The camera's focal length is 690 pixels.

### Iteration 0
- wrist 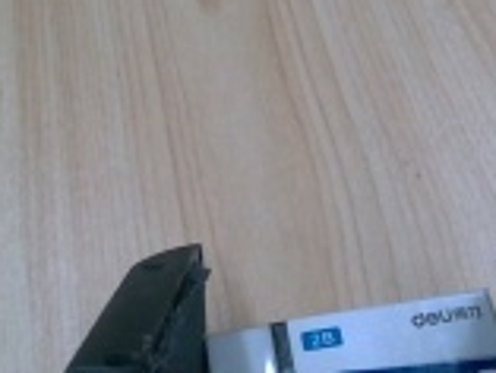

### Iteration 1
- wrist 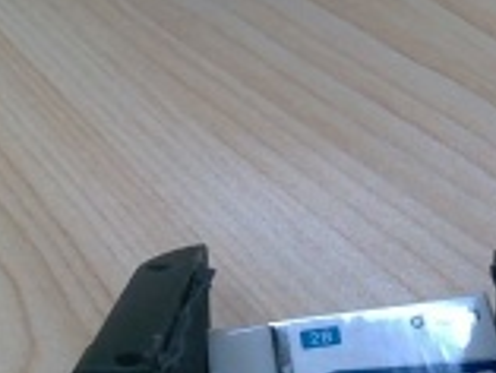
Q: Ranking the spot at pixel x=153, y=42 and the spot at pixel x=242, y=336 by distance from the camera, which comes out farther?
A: spot at pixel x=153, y=42
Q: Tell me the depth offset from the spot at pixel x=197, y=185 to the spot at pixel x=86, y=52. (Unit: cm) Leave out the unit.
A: 2
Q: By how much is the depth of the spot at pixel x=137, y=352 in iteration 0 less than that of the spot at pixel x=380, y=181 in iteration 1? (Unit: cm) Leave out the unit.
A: 6
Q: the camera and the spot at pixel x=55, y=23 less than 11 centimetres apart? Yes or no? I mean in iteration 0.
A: no
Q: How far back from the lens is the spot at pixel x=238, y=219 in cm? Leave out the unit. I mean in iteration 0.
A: 12
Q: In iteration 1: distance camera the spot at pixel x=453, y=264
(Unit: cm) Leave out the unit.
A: 12
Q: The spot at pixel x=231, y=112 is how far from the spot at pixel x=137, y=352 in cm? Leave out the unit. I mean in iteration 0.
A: 8
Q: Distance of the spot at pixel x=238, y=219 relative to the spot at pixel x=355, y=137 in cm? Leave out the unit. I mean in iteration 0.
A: 3
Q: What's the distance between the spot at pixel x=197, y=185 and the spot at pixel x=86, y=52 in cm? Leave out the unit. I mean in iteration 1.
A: 4
